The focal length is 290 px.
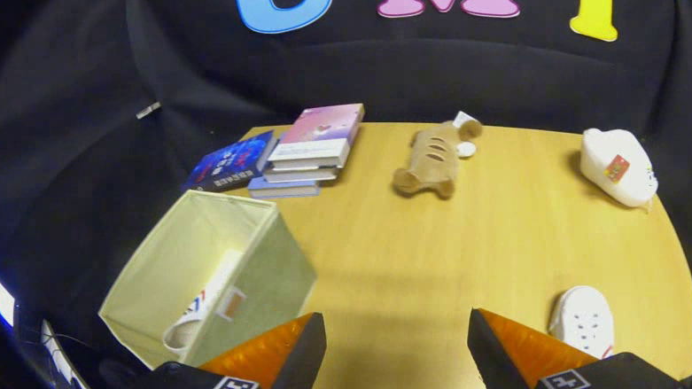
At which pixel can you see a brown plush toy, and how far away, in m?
(434, 159), 0.518 m

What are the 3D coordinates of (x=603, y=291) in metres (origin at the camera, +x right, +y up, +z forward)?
(0.359, -0.160, 0.269)

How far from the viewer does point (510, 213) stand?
44.3 centimetres

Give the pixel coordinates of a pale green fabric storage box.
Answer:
(265, 275)

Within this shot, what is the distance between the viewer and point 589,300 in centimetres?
24.6

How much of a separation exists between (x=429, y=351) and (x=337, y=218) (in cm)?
31.6

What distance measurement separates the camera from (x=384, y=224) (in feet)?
1.633

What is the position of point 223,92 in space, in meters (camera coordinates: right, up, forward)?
(-0.457, 0.416, 0.931)

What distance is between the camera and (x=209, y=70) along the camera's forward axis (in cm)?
84.5

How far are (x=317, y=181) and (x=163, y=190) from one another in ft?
2.539

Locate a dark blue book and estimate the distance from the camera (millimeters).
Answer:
[230,162], 691 millimeters

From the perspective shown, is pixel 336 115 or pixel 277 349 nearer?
pixel 277 349

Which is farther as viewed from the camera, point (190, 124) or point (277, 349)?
point (190, 124)

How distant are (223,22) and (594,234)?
1.111 meters

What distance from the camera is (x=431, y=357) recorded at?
294 millimetres

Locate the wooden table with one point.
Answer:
(408, 270)

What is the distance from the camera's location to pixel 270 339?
4.51 inches

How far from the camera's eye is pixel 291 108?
889 millimetres

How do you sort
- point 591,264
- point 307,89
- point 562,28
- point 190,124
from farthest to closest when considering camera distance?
1. point 190,124
2. point 307,89
3. point 562,28
4. point 591,264

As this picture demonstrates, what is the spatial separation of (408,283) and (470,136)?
1.263 feet

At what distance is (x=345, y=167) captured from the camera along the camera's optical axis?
67.4 cm
